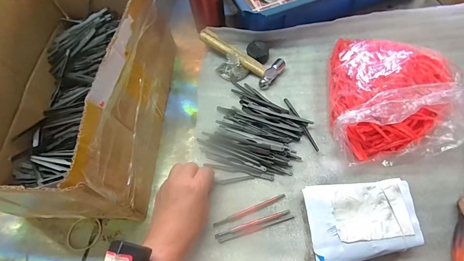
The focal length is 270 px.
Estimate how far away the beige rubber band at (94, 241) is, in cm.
35.8
